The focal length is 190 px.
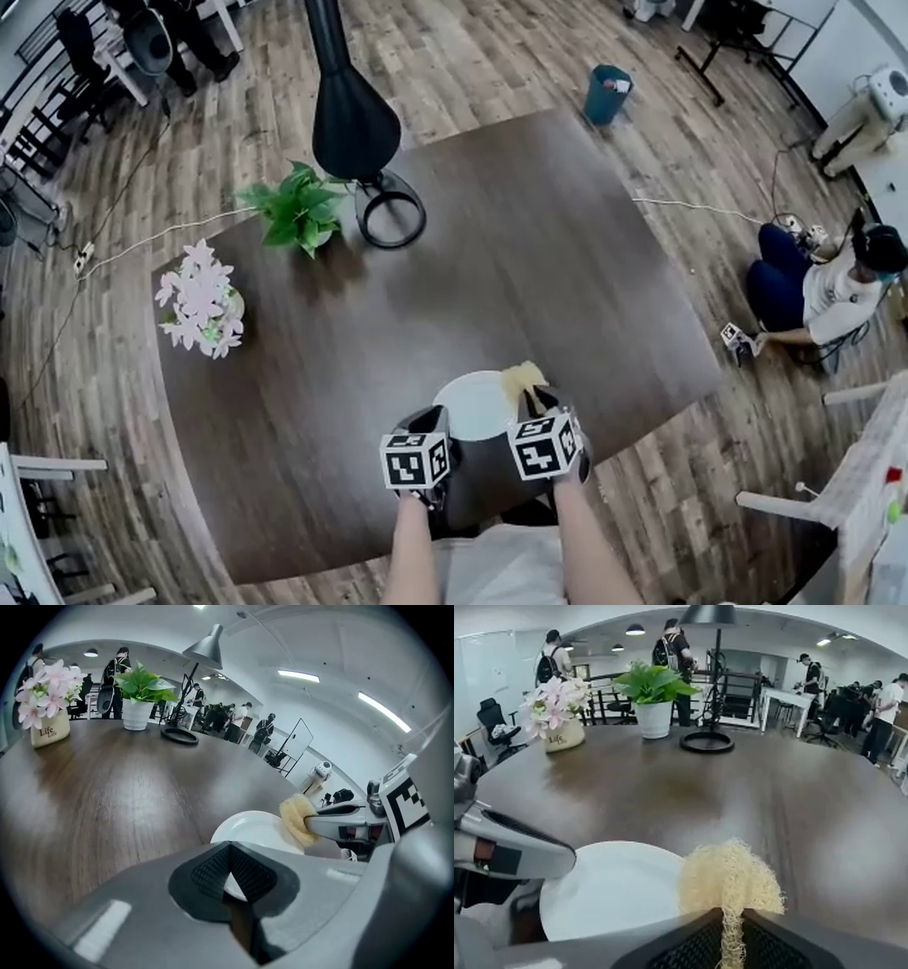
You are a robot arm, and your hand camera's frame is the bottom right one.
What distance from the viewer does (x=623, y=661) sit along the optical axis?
3.998m

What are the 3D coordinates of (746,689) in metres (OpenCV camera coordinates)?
(1.236, -2.056, 3.575)

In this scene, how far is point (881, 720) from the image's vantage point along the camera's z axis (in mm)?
1830

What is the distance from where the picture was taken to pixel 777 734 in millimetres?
3039

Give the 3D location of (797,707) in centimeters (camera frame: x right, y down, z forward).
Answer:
(223.2, -173.4, 323.6)

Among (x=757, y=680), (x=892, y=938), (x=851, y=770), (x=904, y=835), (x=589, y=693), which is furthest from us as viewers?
(x=757, y=680)

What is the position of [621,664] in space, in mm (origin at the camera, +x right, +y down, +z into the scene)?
(-1434, -2711, 4047)

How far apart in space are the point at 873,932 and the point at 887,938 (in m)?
0.017

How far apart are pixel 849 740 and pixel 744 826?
415.4 centimetres

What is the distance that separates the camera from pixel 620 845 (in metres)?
0.188

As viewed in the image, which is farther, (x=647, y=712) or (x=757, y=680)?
(x=757, y=680)

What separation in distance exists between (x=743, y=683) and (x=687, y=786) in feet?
13.543

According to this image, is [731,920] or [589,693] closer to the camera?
[731,920]

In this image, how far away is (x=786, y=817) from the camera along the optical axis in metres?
0.222

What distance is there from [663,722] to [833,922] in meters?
0.540

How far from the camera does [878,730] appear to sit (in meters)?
1.891

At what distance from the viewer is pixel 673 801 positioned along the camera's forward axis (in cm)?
27.3

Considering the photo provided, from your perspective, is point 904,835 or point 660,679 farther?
point 660,679

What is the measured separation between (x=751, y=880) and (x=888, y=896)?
181mm

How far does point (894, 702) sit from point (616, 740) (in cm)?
366.9

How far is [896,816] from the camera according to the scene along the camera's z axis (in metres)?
0.193

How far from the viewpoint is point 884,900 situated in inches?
3.66

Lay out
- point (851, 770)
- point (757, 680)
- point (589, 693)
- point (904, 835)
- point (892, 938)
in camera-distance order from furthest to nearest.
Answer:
point (757, 680)
point (589, 693)
point (851, 770)
point (904, 835)
point (892, 938)
